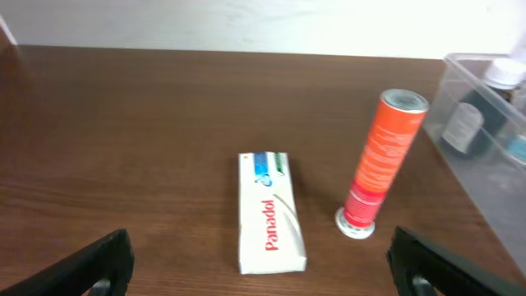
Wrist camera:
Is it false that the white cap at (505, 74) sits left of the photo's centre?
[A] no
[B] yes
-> B
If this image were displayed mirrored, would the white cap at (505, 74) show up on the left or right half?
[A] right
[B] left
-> B
